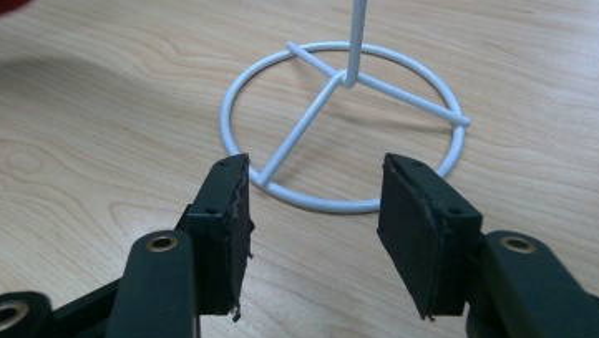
Question: Can you tell if point (x=573, y=242) is closer to the camera than point (x=151, y=120)? (Y/N)
Answer: Y

Question: What's the depth to point (x=231, y=269) (cm)? A rough figure will do.
Answer: 8 cm

Question: From this vantage point, how far off is point (x=561, y=110) (cm)? A rough figure will do.
Answer: 21 cm

Question: Say which is more distant from the camera: point (x=443, y=52) or point (x=281, y=178).
Answer: Point (x=443, y=52)

Question: Say the depth of point (x=571, y=265). In cm, please. A rough figure will do.
Answer: 15 cm

